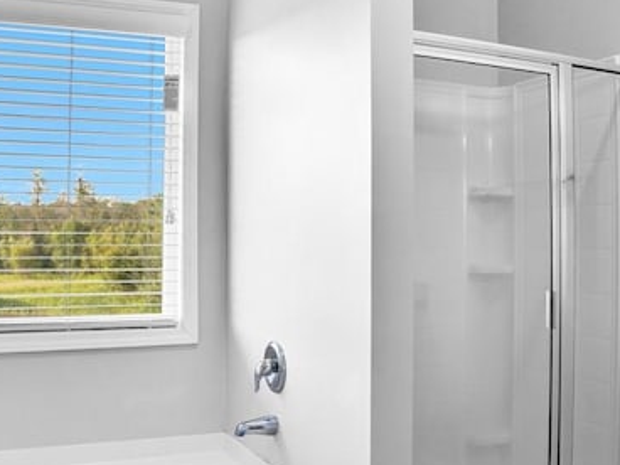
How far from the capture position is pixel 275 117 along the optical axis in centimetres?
239

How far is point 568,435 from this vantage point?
2514 mm

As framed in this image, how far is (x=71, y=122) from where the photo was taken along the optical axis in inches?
106

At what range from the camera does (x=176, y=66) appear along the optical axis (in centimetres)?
284

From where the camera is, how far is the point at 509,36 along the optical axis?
3.24 meters

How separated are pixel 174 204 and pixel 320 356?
1.02 meters

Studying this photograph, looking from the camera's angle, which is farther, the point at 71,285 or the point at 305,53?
the point at 71,285

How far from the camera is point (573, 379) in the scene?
2.53m

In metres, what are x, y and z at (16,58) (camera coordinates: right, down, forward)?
(-1.01, -0.60, 2.64)

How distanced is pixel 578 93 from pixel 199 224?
139cm

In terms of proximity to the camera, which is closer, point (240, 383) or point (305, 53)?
point (305, 53)

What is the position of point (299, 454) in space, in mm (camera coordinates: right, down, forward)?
(-32, 633, 2175)

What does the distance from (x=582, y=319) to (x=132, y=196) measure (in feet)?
5.30

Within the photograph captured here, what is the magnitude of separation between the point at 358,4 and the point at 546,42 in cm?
143

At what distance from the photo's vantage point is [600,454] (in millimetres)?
2562

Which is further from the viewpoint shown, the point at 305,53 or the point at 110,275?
the point at 110,275

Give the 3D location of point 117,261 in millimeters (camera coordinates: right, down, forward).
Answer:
(-694, 107, 2749)

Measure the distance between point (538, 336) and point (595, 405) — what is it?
340 mm

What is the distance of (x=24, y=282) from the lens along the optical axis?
8.65ft

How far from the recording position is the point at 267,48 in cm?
246

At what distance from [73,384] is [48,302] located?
0.30 meters
